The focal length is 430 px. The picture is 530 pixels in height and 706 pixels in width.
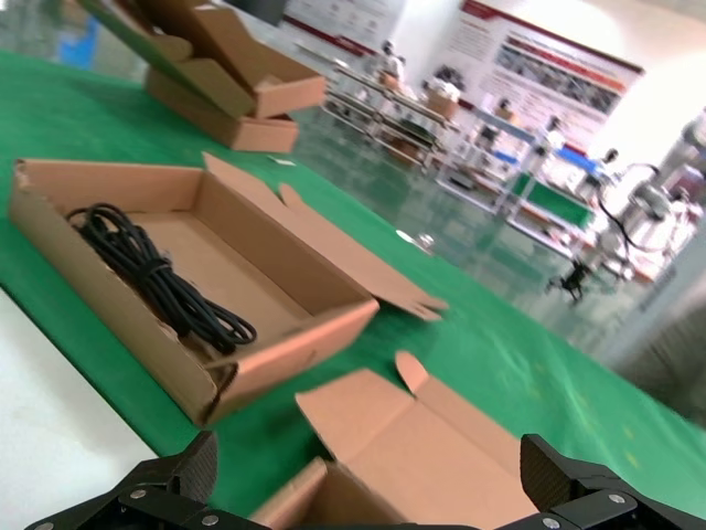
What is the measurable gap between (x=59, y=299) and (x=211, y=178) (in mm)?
249

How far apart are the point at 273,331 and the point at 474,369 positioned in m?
0.245

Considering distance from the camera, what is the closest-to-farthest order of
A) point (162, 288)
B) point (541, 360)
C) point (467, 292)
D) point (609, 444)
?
point (162, 288) < point (609, 444) < point (541, 360) < point (467, 292)

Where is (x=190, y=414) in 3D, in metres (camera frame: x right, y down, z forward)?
(-0.104, 0.094, 0.272)

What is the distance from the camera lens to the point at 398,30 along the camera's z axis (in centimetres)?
486.3

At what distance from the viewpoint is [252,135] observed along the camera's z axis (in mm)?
889

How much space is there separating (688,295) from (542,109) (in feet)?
11.713

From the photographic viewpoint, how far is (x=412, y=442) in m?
0.307

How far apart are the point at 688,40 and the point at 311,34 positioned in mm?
3889

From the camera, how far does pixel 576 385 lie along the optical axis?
590mm

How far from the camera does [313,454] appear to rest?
0.980 feet

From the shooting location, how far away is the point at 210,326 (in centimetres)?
32.4

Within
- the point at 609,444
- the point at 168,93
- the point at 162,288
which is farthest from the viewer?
the point at 168,93

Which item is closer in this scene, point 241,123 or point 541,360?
point 541,360

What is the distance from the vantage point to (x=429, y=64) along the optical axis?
4.800m

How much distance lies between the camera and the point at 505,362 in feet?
1.817

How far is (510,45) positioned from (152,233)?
4918mm

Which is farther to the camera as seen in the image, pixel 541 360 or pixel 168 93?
pixel 168 93

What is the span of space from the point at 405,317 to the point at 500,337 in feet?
0.548

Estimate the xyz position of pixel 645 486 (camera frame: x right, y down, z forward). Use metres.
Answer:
(0.307, 0.232, 0.451)

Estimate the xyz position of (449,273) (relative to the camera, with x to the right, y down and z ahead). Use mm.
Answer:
(168, 12, 768)

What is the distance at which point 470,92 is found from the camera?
465.5cm

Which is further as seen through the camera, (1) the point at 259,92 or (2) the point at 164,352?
(1) the point at 259,92
